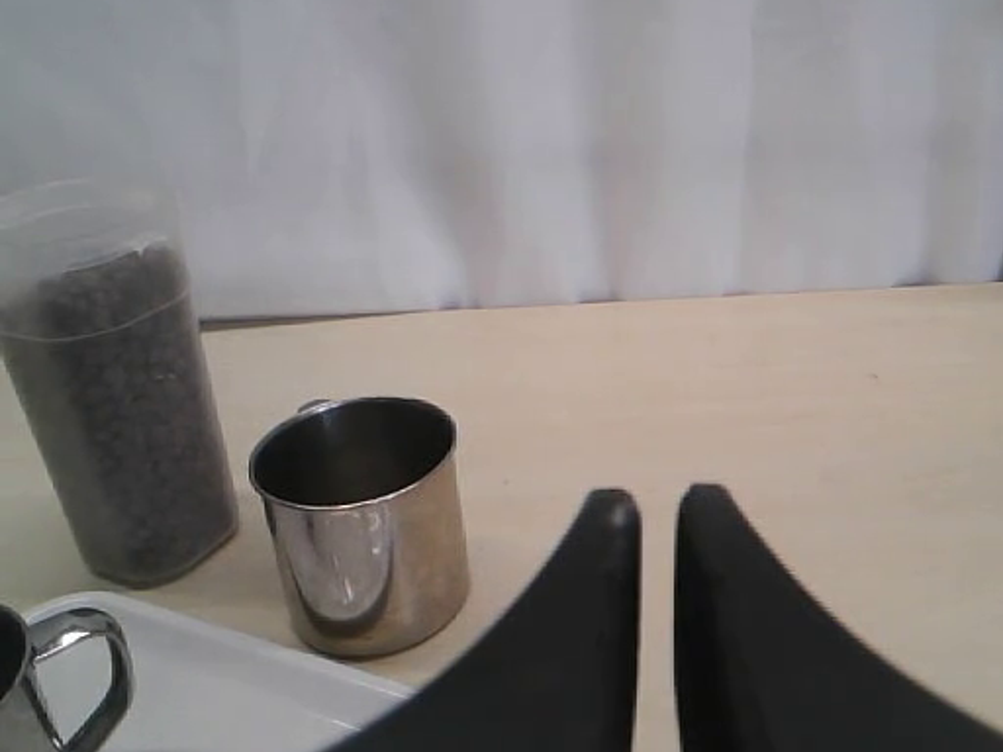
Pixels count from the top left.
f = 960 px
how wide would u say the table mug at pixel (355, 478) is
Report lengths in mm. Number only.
76
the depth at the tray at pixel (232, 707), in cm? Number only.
38
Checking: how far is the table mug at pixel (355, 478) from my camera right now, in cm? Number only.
44
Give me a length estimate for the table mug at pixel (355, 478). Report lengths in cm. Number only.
11
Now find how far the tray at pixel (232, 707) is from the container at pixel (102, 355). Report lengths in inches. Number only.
6
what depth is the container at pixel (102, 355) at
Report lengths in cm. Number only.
40
